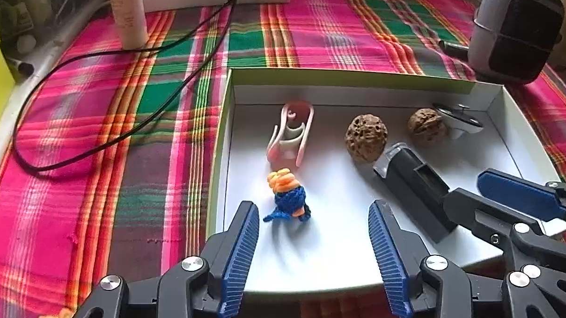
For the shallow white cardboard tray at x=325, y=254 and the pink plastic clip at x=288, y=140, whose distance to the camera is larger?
The pink plastic clip.
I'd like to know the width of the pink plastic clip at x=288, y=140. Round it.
2 centimetres.
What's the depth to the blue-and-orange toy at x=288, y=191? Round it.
15 centimetres.
